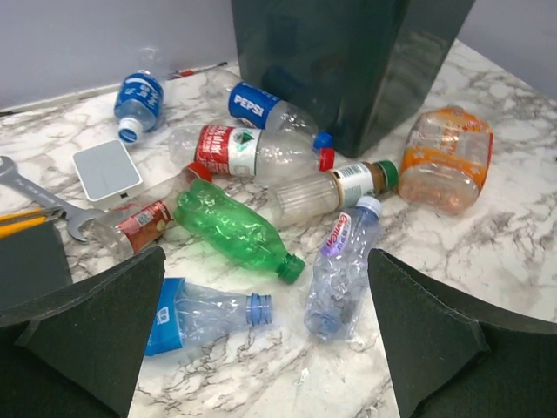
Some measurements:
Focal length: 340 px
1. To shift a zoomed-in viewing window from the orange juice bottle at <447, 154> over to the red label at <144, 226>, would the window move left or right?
left
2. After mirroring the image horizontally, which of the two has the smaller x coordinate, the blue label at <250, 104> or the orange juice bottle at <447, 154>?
the orange juice bottle
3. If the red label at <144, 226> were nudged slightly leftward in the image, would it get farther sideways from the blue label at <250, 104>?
yes
